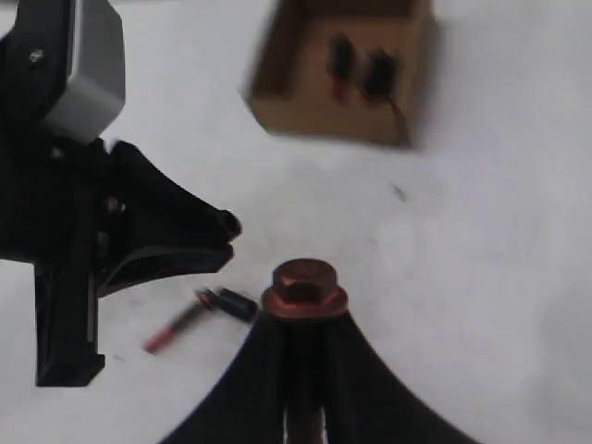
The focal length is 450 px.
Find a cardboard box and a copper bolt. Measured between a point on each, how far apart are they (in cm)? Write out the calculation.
Cardboard box: pixel (325, 120), depth ≈ 37.5 cm
Copper bolt: pixel (304, 286), depth ≈ 9.8 cm
Offset across the image ≈ 8.8 cm
Depth offset = 37.5 - 9.8 = 27.7 cm
Straight-line distance = √(offset across the image² + depth offset²) = √(8.8² + 27.7²) = 29.1 cm
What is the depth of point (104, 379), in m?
0.353
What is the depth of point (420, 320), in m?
0.312
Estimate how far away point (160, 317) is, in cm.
36.2
